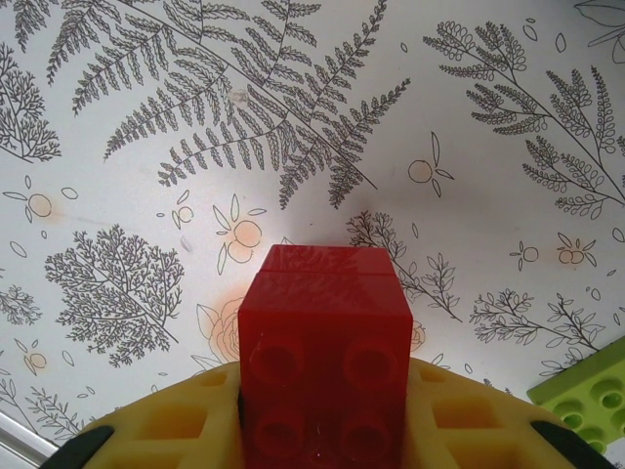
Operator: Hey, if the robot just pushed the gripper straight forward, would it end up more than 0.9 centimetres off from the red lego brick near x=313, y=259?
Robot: Yes.
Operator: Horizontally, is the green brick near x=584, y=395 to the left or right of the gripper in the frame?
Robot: Right.
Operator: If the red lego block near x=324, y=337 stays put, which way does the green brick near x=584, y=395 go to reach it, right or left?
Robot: Left.
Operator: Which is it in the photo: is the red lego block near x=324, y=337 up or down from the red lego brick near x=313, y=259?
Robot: Down.
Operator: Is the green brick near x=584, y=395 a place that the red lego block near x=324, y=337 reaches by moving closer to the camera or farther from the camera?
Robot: Farther.
